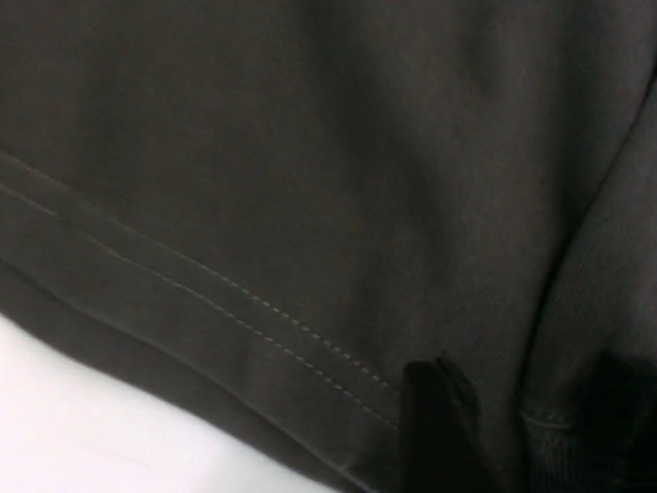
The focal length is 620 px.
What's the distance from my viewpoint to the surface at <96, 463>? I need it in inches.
5.6 in
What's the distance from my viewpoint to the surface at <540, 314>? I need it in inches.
5.4 in
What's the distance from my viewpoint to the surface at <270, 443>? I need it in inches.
5.6 in
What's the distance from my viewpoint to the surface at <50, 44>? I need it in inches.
5.2 in
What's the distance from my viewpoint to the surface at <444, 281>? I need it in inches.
5.4 in
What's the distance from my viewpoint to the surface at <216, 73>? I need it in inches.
5.4 in
